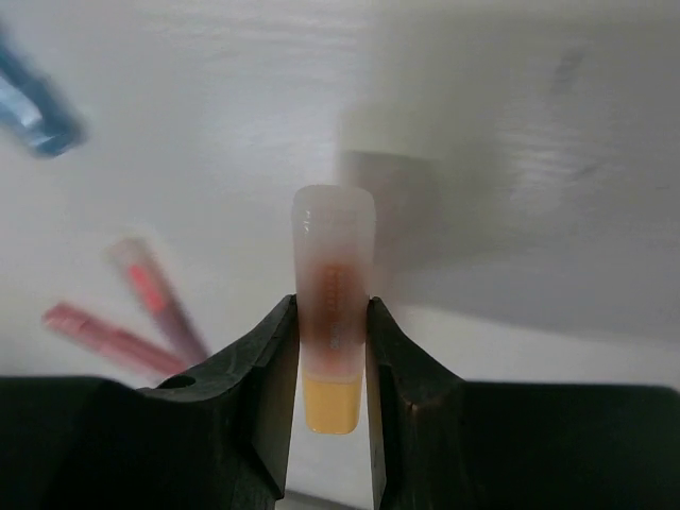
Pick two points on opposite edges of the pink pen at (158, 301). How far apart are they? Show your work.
Real span: about 1.5 cm
Edge pixels: (147, 310), (173, 292)
Span in the image = sqrt((173 - 147)^2 + (310 - 292)^2) = 32 px
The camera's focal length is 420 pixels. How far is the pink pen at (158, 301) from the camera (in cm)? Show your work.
Depth = focal length * real span / span in the image = 420 * 1.5 / 32 = 19.7 cm
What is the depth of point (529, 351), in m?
0.167
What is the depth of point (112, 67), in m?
0.126
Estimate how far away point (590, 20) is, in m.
0.090
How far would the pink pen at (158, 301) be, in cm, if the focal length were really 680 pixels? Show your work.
Depth = focal length * real span / span in the image = 680 * 1.5 / 32 = 31.9 cm
